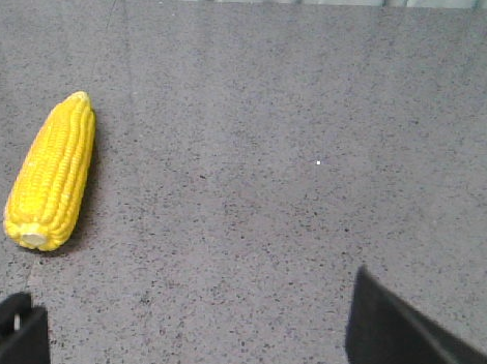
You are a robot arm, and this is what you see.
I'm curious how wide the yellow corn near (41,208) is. It's about 5 centimeters across.
